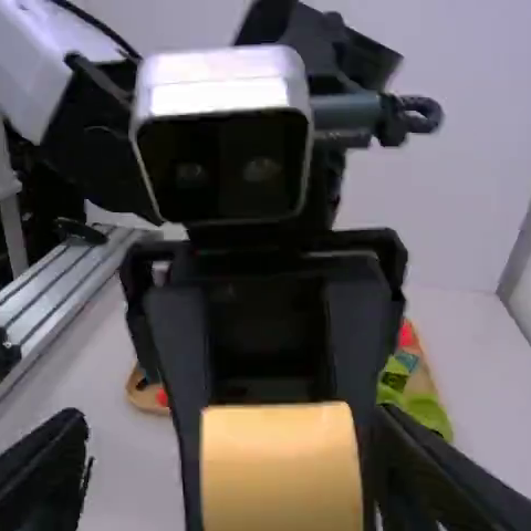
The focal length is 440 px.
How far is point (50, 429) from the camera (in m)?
0.08
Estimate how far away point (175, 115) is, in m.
0.10
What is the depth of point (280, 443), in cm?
8.7
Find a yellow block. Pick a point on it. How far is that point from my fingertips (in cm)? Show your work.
Where the fingertips would meet: at (230, 429), depth ≈ 9.5 cm
Yellow block: at (278, 464), depth ≈ 8.5 cm
Forward = object depth - fingertip depth = 8.5 - 9.5 = -1.0 cm
Right of the fingertips ≈ 0.9 cm
Down from the fingertips ≈ 0.3 cm
Straight-line distance = √(forward² + right² + down²) = √((-1.0)² + 0.9² + 0.3²) = 1.4 cm
